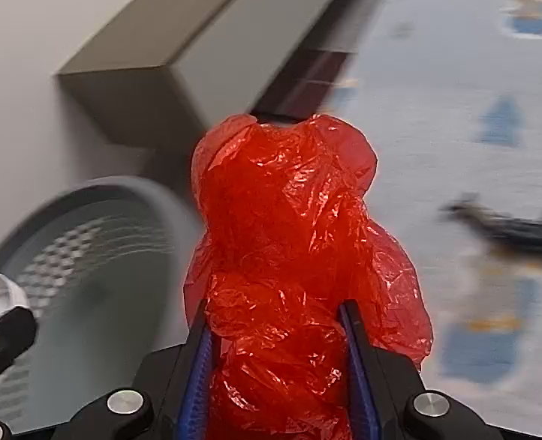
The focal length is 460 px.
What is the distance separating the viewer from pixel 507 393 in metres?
0.19

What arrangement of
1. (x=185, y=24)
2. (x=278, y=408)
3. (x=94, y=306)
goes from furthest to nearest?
(x=185, y=24) > (x=94, y=306) > (x=278, y=408)

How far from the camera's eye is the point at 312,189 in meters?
0.12

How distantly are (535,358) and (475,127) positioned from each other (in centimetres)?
16.8

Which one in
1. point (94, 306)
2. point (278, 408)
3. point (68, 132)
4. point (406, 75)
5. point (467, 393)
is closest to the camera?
point (278, 408)

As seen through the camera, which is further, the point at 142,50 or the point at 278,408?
the point at 142,50

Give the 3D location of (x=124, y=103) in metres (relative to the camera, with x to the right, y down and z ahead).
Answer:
(-0.259, -0.205, 0.768)

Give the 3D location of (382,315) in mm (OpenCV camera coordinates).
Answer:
(29, 25, 116)

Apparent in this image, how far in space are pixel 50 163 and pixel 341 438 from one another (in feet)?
2.87

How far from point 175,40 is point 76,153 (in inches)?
13.96

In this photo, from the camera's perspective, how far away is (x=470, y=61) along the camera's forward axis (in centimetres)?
33.6

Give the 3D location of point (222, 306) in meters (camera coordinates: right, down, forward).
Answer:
(-0.011, 0.020, 0.106)

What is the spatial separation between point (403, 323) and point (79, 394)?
0.45 metres

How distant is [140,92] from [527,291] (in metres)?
0.66

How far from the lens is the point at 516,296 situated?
22.0 centimetres

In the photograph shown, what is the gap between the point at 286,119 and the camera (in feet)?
3.44

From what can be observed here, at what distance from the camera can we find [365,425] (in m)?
0.08

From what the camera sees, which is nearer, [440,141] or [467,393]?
[467,393]

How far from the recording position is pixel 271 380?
0.10 m

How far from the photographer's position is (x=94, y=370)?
0.48 metres

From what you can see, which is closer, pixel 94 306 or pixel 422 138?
pixel 422 138

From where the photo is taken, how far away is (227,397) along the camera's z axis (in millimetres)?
97

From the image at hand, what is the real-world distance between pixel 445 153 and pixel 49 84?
771 millimetres
